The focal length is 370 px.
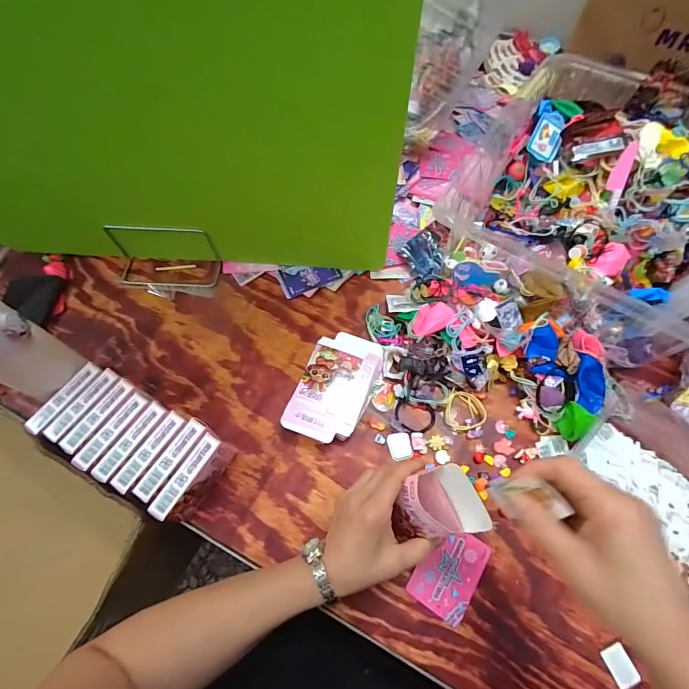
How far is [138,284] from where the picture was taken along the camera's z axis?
0.572 m

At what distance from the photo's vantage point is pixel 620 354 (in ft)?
1.563

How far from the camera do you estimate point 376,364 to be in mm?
491

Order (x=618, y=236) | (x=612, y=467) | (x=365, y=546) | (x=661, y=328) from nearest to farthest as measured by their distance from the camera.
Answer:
(x=365, y=546) → (x=661, y=328) → (x=612, y=467) → (x=618, y=236)

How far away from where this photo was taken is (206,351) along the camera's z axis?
0.523m

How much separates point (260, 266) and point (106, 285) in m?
0.230

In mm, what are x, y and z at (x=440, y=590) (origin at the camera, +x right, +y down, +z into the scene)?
(102, 261, 396)

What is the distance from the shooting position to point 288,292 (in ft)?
1.840

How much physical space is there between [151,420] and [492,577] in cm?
41.1

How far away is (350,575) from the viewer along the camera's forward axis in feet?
1.088

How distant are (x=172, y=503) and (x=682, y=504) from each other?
55.9cm

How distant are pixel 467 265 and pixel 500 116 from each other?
45.2 centimetres

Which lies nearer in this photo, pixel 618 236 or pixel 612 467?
pixel 612 467

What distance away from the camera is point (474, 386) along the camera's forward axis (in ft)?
1.563

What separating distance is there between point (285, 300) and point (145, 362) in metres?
0.211

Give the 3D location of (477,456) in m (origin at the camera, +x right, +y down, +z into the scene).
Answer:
(0.163, 0.137, 0.454)

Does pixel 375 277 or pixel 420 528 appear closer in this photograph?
pixel 420 528

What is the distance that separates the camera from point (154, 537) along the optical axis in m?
0.444

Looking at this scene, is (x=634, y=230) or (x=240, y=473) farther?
(x=634, y=230)

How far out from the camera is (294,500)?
1.443ft

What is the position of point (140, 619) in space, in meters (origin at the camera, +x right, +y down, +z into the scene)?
(-0.180, 0.244, 0.330)

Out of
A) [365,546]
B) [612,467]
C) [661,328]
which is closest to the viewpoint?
[365,546]

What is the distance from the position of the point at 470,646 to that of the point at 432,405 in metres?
0.252
